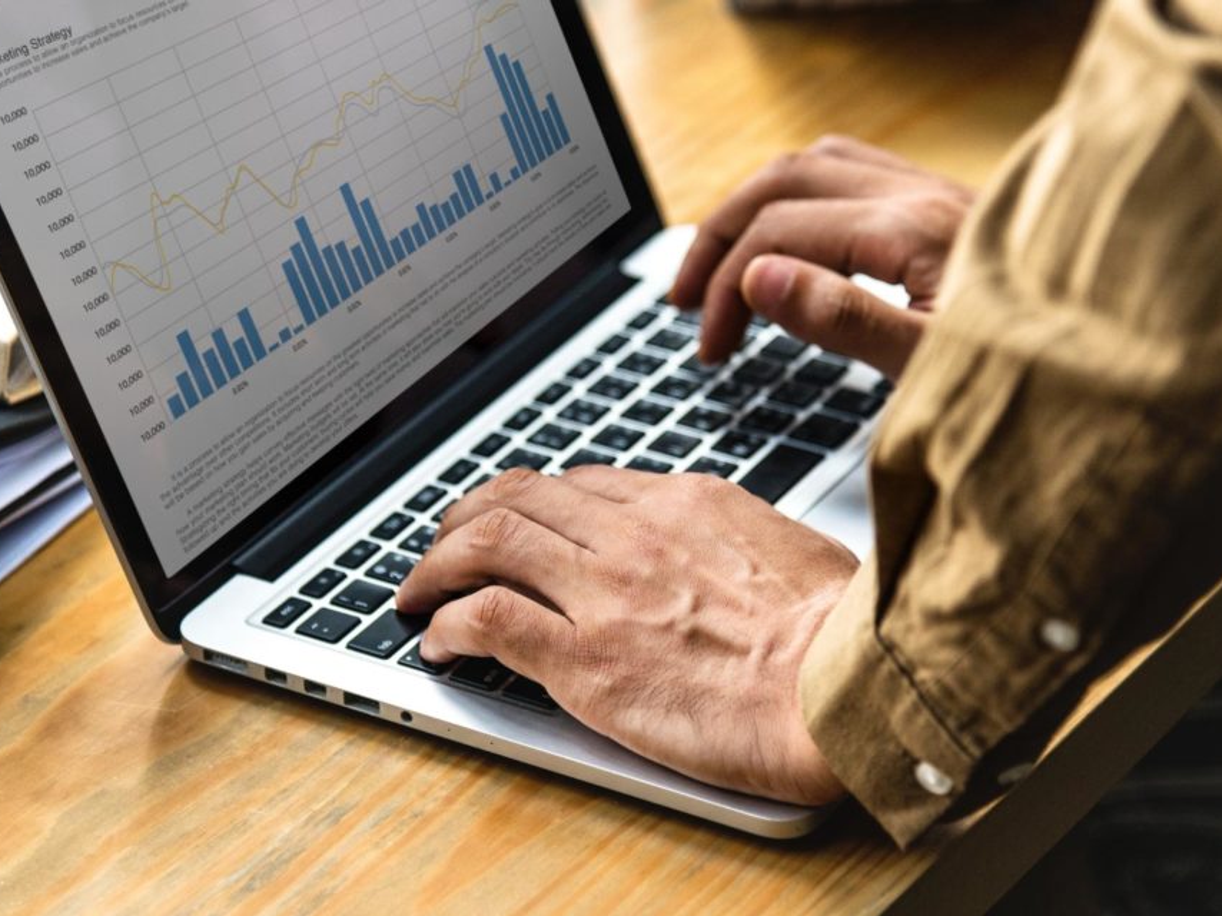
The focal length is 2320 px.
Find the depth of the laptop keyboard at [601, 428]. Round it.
87 cm.

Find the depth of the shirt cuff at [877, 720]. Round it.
68 cm.

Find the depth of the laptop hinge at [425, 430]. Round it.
87 cm.

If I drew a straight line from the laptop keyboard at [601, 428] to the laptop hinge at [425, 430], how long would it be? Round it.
7 cm.

